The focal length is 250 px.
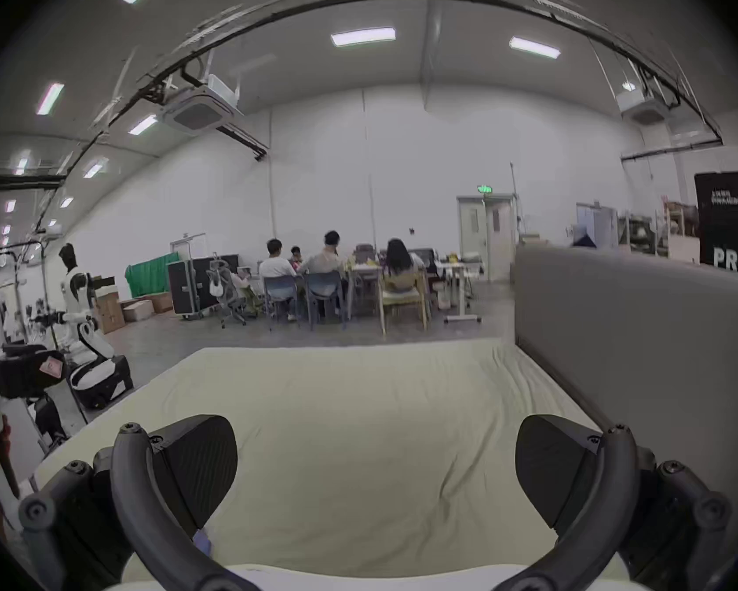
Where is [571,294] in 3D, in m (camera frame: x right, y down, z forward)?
(0.701, -0.006, 0.681)

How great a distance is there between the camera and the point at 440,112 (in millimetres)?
5106

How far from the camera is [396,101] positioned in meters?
5.15

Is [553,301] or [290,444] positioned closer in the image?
[290,444]

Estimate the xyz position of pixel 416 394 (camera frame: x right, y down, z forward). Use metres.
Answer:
(0.176, 0.367, 0.869)

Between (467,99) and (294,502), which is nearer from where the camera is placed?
(294,502)

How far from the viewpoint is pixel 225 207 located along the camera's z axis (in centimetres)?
612.3

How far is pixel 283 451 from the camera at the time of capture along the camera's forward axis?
0.62 metres

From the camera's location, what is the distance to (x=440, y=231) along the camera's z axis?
5748mm

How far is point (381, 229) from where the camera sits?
5880 mm

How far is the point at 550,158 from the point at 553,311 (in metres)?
6.94

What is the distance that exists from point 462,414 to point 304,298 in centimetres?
344.8

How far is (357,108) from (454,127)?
98.22 inches

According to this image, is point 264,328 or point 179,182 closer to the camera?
point 264,328

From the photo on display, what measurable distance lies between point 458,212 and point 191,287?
6.30 metres

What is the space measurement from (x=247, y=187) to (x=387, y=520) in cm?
736.6

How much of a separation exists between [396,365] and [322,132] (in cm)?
642.3

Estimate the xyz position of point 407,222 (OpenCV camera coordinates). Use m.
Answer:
(0.903, -1.743, 5.787)

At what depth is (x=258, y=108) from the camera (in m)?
5.32

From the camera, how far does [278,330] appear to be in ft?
11.75

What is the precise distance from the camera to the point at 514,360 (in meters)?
0.99

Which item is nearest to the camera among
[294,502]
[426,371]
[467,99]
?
[294,502]

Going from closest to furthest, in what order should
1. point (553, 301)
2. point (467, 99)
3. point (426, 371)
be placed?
point (553, 301)
point (426, 371)
point (467, 99)
